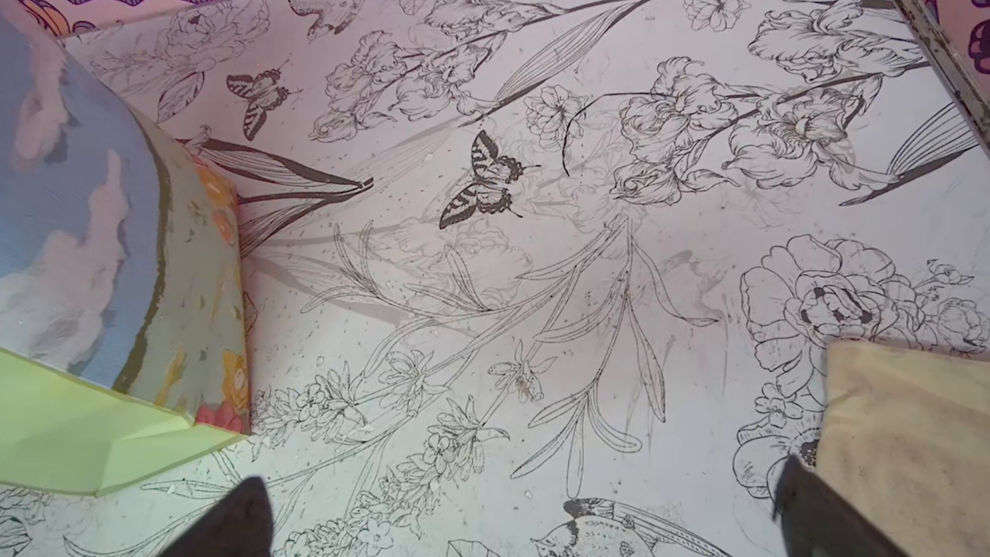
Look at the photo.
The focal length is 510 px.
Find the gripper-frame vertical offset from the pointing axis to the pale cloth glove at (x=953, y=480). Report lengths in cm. 15.1 cm down.
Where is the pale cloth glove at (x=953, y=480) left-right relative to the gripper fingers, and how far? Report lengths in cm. 22.6 cm to the right.
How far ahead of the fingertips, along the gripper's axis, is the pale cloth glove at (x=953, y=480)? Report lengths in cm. 12.4 cm.
